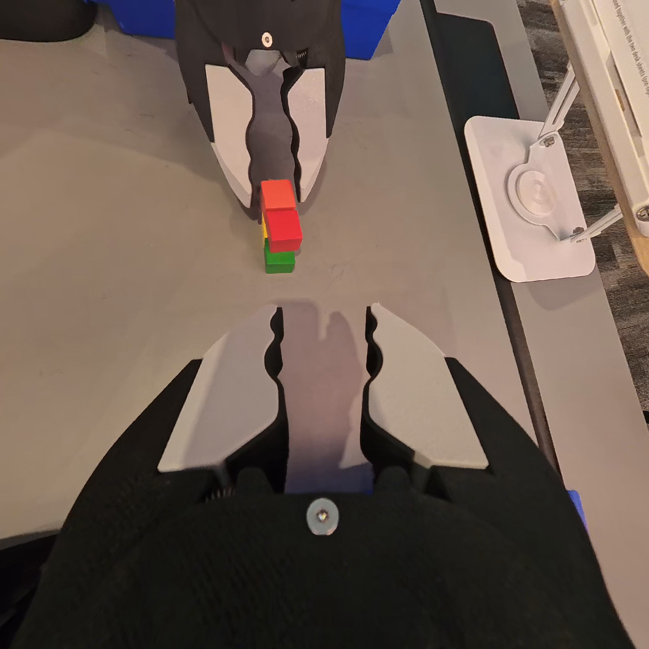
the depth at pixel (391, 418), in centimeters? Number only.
7.3
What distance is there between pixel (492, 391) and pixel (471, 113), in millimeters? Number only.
359
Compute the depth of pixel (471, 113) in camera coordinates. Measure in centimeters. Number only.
36.5
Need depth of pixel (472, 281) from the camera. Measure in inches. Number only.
12.7
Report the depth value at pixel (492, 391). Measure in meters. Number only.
0.305
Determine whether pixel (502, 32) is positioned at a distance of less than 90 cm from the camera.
yes
